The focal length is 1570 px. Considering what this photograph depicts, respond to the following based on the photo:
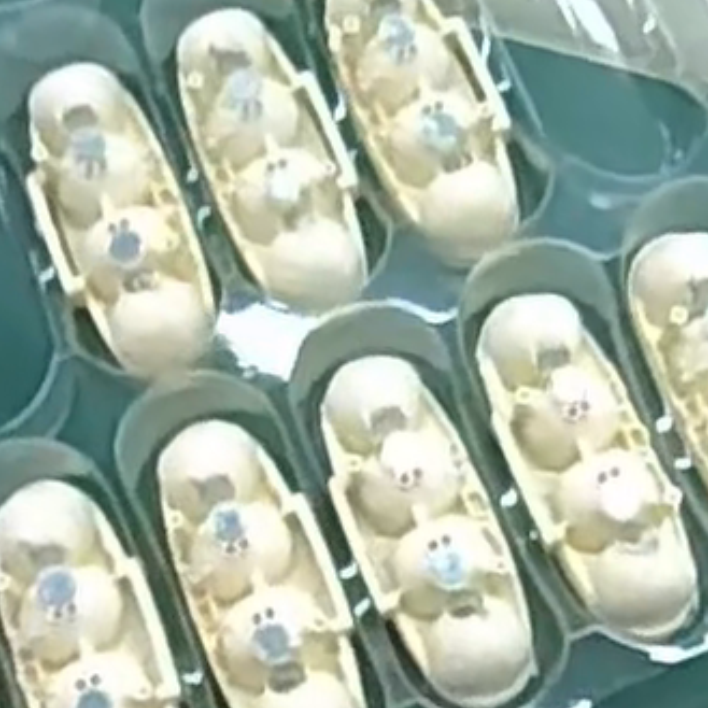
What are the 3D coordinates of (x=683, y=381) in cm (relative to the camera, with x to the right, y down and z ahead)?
(5.9, 0.5, 27.9)

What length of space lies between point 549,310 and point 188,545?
7.6 cm

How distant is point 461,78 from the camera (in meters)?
0.302

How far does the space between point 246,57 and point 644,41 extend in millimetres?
78

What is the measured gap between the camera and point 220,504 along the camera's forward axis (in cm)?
26.9

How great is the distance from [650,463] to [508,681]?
0.046 meters

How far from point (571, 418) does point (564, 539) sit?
21 millimetres

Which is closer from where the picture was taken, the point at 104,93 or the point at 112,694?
the point at 112,694

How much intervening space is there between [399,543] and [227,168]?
0.258 feet

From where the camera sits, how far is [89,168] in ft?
0.958

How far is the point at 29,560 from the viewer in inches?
10.58

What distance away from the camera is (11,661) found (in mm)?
271

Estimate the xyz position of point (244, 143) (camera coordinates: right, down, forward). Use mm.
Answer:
(-21, -40, 294)

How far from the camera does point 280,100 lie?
0.974 feet

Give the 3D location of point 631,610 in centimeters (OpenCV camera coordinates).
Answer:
(4.8, 4.4, 26.9)

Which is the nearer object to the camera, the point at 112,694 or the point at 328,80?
the point at 112,694

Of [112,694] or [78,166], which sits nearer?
[112,694]

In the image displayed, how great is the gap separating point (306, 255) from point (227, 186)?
0.073ft

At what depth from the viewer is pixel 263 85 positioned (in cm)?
29.3

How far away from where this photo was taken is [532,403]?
0.274 meters

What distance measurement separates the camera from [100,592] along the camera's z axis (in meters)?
0.271
